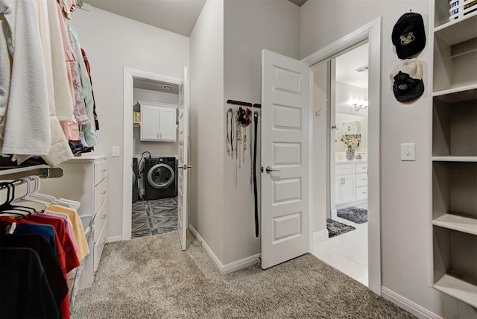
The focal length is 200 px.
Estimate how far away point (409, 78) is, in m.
1.335
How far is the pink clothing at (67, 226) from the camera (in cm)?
97.8
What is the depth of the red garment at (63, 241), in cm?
93.1
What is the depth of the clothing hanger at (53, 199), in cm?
112.7
